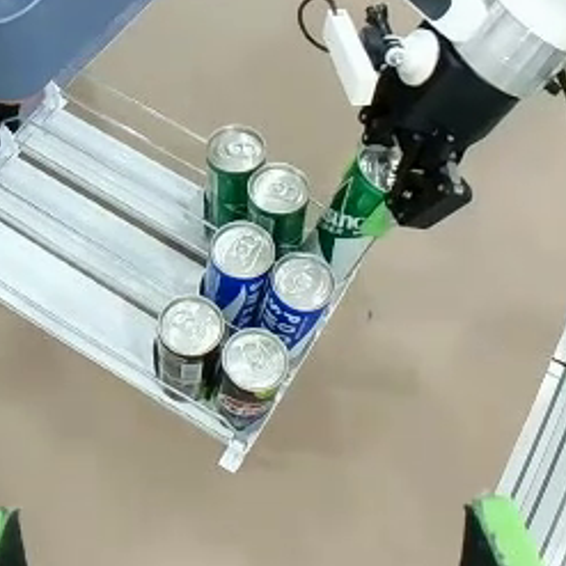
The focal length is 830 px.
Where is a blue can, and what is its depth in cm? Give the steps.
Position in the image: (301, 283)
Opposite edges: (269, 287), (321, 315)
Size in the image = √((321 − 269)² + (315 − 287)²) = 59 px
Real size ≈ 4.6 cm
Depth = focal length × real size ÷ size in the image = 830 × 4.6 ÷ 59 = 64.7 cm
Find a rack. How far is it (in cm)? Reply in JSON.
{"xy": [76, 225], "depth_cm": 79.5}
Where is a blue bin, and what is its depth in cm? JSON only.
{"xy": [1, 37], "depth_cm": 53.2}
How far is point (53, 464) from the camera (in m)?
0.690
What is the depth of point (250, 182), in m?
0.689
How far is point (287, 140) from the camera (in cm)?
88.2
